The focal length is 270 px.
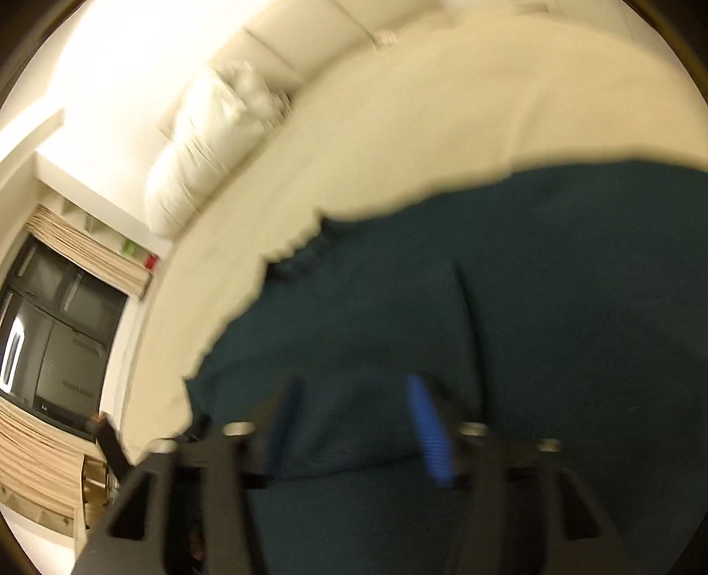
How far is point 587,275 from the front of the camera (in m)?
0.099

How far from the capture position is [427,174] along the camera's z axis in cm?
22.6

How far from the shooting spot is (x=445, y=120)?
9.68 inches

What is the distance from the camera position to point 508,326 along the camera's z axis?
0.120 meters

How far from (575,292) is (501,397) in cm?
6.4

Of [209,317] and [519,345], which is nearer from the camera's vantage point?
[519,345]

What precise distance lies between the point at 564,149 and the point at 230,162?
3.364 ft

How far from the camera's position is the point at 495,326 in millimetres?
124

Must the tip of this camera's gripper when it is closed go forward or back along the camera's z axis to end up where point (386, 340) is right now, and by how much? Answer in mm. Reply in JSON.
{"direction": "forward", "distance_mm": 32}

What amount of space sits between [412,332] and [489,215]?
8.9cm

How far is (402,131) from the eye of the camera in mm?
289

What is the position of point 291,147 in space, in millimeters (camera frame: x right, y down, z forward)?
(-154, -386, 565)

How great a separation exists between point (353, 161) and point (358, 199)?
0.094 meters

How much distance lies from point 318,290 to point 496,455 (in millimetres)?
191

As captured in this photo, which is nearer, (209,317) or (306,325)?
(306,325)

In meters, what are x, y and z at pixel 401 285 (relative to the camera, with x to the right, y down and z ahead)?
(0.029, -0.014, 0.171)

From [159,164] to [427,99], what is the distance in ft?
4.049

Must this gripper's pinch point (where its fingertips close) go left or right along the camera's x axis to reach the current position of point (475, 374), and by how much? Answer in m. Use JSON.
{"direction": "right", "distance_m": 0.056}

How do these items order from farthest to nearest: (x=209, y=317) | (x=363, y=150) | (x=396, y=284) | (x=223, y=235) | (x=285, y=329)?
(x=223, y=235), (x=209, y=317), (x=363, y=150), (x=285, y=329), (x=396, y=284)

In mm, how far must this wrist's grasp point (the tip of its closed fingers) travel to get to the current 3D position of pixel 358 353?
42

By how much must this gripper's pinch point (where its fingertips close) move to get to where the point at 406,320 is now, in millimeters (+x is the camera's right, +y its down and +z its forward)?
(29, -29, 29)

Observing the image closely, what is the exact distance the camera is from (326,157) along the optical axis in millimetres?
397

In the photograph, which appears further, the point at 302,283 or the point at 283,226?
the point at 283,226

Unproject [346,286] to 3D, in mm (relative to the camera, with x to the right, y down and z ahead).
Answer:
(-7, -16, 205)

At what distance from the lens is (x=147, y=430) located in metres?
0.477

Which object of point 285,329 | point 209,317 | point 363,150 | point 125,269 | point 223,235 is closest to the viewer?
point 285,329

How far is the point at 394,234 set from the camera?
0.198m
